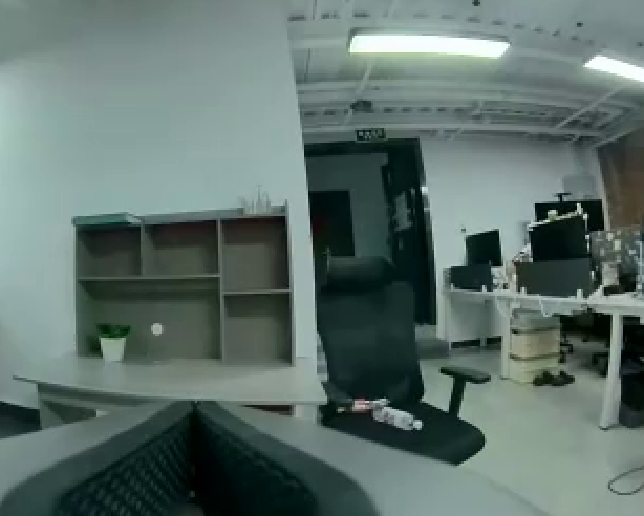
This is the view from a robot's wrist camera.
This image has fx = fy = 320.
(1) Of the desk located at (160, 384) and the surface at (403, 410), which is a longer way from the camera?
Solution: The surface at (403, 410) is deeper.
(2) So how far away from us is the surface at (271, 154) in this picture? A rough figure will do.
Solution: About 4ft from the camera.
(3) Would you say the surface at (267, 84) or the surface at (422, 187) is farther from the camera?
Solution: It's the surface at (422, 187).
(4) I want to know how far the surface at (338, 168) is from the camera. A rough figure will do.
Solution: I'd say 14ft.
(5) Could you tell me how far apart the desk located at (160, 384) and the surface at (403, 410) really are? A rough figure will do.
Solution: approx 3ft
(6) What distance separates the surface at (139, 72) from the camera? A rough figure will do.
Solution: Somewhere near 4ft.
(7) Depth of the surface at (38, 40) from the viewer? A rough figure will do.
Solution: 4ft from the camera.
